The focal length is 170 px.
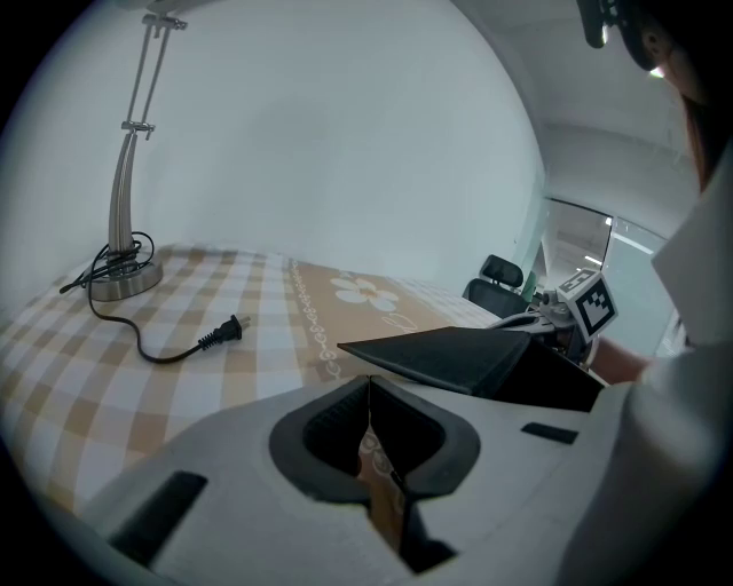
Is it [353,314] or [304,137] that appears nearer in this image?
[353,314]

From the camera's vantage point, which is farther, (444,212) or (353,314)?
(444,212)

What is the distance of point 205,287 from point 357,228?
0.43 m

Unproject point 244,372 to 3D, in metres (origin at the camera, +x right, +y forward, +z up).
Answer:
(-0.113, 0.132, -0.076)

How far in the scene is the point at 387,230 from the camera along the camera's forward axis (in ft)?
1.89

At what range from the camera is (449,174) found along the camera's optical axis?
1.967 feet

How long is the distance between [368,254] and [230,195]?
17.10 inches

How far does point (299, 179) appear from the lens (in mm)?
381

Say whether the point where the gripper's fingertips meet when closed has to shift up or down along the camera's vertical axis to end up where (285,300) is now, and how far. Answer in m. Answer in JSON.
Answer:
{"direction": "up", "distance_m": 0.038}

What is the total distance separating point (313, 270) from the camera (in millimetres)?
452

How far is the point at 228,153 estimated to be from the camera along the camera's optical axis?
0.888 feet

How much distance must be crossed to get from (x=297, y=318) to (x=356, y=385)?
0.17 meters

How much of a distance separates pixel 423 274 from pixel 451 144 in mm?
579

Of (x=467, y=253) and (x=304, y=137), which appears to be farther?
(x=467, y=253)

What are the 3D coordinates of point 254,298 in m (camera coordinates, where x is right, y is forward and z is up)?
(-0.180, 0.251, -0.011)

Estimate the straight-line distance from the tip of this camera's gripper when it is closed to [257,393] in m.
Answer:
0.11

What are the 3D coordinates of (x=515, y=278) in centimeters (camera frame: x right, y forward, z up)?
(110.9, 104.3, 9.3)

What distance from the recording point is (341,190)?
0.45 metres

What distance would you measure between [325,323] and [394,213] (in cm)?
46.9

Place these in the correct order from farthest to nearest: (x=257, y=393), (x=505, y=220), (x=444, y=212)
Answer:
(x=505, y=220)
(x=444, y=212)
(x=257, y=393)

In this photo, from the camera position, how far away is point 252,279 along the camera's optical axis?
0.30 metres

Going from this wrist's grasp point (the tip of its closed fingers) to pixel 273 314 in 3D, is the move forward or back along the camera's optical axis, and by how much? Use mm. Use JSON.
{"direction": "forward", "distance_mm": 120}

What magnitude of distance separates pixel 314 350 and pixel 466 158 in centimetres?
94.8

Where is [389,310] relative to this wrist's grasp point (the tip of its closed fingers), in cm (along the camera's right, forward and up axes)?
(4.2, 24.8, 1.2)

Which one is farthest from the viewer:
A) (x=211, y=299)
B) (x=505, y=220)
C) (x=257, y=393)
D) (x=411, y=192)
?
(x=505, y=220)

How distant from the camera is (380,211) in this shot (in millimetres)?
531

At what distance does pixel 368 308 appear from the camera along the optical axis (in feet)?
1.11
